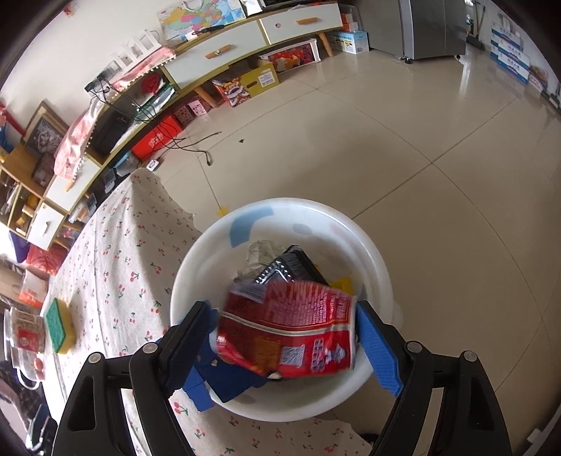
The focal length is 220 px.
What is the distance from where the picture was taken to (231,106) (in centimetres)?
84.7

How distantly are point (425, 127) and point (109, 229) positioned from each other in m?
0.88

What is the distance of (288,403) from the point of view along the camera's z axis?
12.8 cm

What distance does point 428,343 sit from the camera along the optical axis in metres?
0.34

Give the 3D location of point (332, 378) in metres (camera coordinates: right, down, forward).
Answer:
(0.036, 0.095, 0.133)

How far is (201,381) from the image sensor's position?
12.7 centimetres

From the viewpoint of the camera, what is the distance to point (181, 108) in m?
0.85

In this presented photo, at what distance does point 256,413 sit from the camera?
0.12 meters

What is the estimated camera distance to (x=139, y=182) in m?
0.31

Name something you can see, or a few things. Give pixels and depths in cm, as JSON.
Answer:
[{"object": "ribbed black plastic tray", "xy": [298, 263], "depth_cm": 19.3}, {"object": "round white plastic bin", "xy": [372, 253], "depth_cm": 15.2}, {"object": "red snack bag", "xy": [291, 333], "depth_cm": 10.5}, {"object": "blue carton", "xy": [224, 379], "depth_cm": 13.6}]

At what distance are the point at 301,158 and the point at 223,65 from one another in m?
0.66

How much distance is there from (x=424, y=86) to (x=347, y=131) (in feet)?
1.85

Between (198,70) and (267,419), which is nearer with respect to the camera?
(267,419)

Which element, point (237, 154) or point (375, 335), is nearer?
point (375, 335)

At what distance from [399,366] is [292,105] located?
2.976 feet

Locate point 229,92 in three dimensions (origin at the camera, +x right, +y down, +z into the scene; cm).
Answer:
(-24.1, -70.3, 78.0)

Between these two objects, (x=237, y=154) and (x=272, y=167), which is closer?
(x=272, y=167)

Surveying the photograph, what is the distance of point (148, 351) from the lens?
0.213 feet
